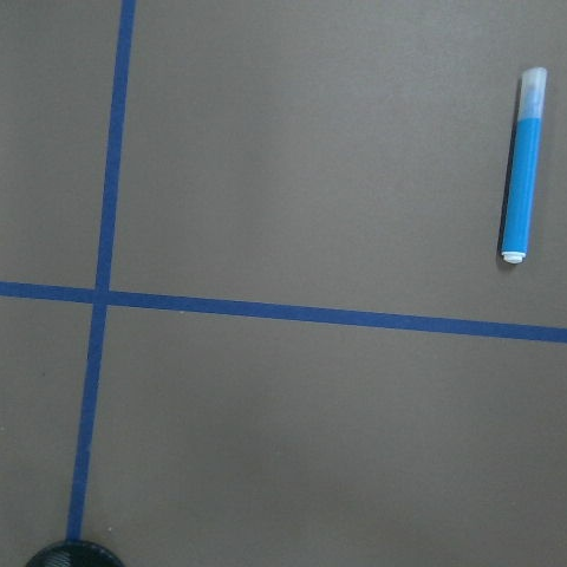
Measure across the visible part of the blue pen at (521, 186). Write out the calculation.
Real size ≈ 13.6 cm
Edges: (513, 263), (535, 68)
Size in the image = sqrt((535 - 513)^2 + (263 - 68)^2) = 196 px
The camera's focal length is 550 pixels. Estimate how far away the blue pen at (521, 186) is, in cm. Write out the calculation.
Depth = focal length * real size / size in the image = 550 * 13.6 / 196 = 38.2 cm
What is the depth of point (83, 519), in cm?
37.2
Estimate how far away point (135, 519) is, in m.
0.372
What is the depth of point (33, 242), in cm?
38.5
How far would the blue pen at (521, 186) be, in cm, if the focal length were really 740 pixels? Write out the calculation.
Depth = focal length * real size / size in the image = 740 * 13.6 / 196 = 51.3 cm
